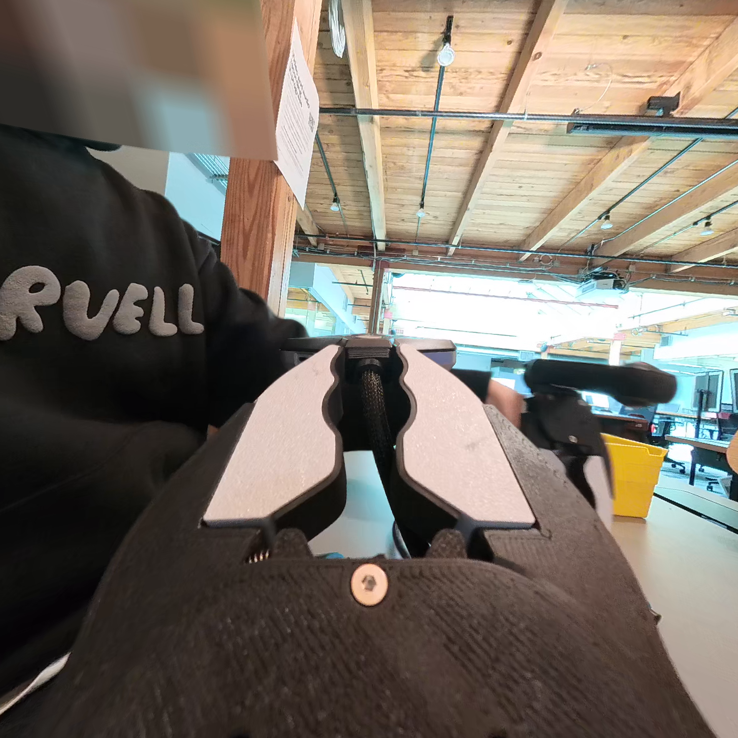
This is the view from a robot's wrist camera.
Is pixel (164, 442) more remote from the camera than pixel (563, 18)?
No.
Estimate the camera's range to pixel (385, 189). [feet] Number only.
14.0
What's the camera's distance to pixel (489, 115)? [feet] Number only.
7.9
Measure pixel (164, 442) to pixel (676, 91), straight line. [feet] Number only.
13.2
What's farther from the viewpoint: pixel (263, 349) or pixel (512, 393)?
pixel (263, 349)
Find the distance between pixel (676, 91) and the camera. [feet] Number only.
7.9
